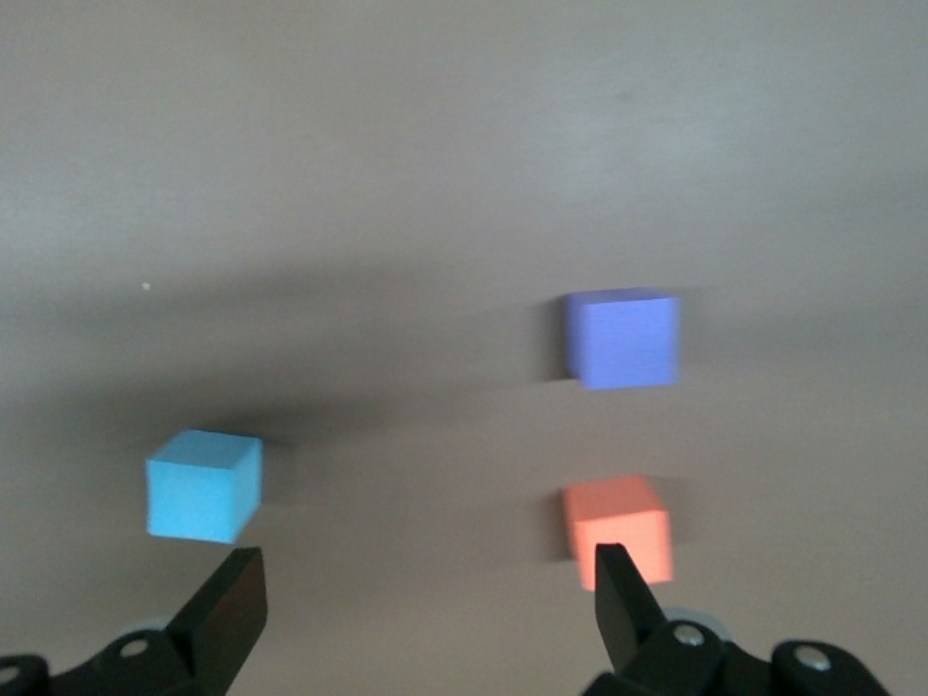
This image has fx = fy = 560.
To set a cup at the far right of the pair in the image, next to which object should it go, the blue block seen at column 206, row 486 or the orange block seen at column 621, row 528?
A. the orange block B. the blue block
A
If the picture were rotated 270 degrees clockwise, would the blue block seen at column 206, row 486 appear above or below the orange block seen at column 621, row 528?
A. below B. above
A
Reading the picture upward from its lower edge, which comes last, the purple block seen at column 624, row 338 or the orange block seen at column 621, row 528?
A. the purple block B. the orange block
A
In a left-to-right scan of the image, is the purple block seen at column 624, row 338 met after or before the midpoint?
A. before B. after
B
